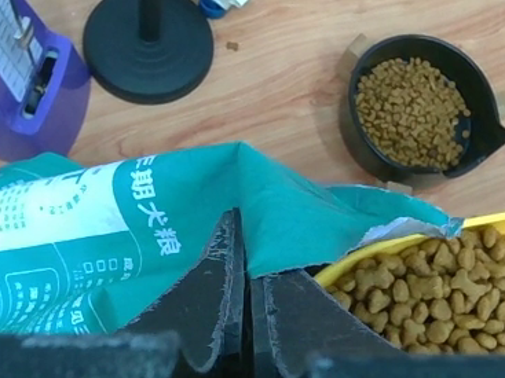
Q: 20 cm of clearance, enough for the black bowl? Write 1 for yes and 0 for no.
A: 1
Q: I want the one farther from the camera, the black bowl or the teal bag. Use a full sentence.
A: As for the black bowl and the teal bag, the farther away is the black bowl.
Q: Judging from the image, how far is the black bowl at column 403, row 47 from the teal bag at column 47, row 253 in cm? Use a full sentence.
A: The 3D distance between the black bowl at column 403, row 47 and the teal bag at column 47, row 253 comes to 39.3 cm.
